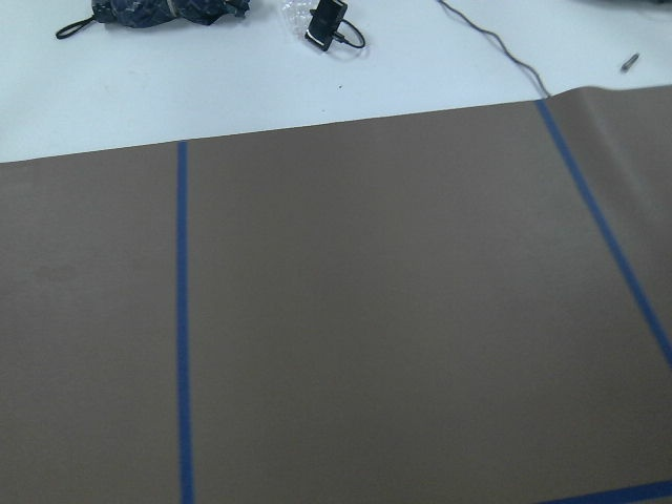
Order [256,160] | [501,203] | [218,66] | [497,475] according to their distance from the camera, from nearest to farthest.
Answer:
1. [497,475]
2. [501,203]
3. [256,160]
4. [218,66]

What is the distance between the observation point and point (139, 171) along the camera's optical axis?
1.656ft

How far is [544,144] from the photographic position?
50.6 cm

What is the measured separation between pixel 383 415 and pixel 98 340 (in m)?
0.249

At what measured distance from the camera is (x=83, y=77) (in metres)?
0.706

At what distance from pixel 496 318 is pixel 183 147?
0.358 m

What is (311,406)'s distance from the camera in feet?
1.265

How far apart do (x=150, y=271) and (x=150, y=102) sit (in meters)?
0.332

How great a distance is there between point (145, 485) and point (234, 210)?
248mm

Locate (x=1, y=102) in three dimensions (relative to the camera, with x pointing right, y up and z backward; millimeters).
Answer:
(-472, 215, -684)

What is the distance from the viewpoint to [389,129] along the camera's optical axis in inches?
20.53

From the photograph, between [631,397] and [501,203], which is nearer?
[631,397]

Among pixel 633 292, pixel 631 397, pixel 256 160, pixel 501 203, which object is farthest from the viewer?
pixel 256 160

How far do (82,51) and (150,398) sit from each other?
59.0 cm

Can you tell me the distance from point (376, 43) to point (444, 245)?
1.417 feet

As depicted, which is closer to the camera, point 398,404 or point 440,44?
point 398,404

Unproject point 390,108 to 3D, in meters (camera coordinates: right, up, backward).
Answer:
(0.074, 0.202, -0.675)

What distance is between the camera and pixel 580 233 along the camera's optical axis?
454 millimetres

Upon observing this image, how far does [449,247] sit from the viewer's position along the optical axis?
45.1 centimetres

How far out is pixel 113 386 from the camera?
398mm

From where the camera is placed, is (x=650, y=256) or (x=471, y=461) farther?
(x=650, y=256)

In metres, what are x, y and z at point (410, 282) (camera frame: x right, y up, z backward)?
(0.065, -0.025, -0.435)

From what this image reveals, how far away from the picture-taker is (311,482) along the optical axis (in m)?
0.360
